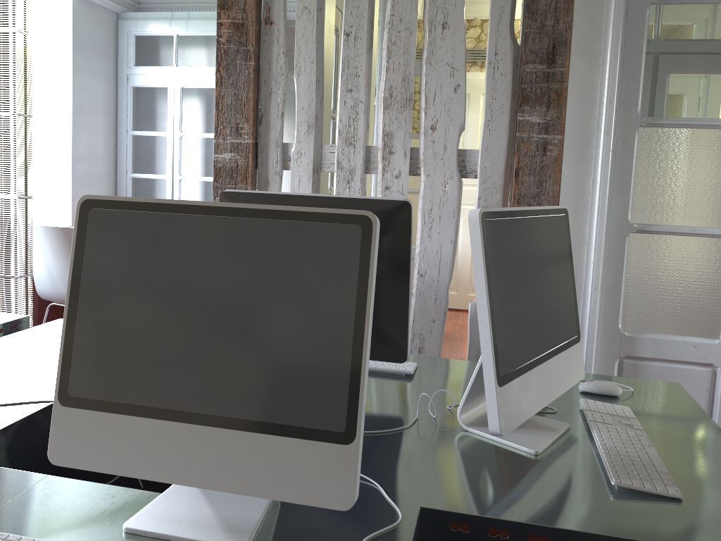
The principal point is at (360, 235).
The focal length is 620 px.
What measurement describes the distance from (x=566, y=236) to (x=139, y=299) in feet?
3.24

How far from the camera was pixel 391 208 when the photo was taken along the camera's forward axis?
146cm

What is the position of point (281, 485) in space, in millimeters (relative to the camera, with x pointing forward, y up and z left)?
(878, -352, 112)

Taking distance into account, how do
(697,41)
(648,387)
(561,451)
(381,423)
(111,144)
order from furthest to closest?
(111,144)
(697,41)
(648,387)
(381,423)
(561,451)

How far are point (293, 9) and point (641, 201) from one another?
461cm

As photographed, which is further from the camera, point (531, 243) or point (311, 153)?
point (311, 153)

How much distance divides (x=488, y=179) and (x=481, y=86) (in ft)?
11.8

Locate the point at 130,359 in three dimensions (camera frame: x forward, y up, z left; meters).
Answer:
(0.94, -0.19, 0.35)

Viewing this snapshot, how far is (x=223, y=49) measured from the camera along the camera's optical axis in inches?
105

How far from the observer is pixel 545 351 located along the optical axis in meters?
1.32

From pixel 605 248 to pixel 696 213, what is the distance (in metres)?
0.37

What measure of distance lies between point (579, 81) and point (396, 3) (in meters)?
0.80

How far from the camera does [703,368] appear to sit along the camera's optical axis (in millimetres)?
2439

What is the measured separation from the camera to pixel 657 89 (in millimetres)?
2390

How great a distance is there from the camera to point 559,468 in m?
1.18

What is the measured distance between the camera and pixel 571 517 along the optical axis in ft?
3.31

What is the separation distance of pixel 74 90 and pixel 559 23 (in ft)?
15.7

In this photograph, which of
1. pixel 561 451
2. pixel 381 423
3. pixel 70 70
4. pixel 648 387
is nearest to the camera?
pixel 561 451

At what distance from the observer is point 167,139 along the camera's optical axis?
6.26 meters

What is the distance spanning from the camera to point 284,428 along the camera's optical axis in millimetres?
884

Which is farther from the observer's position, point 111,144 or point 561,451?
point 111,144

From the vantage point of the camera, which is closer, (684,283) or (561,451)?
(561,451)

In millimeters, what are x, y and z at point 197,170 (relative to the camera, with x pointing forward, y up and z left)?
(6607, 686, 1727)
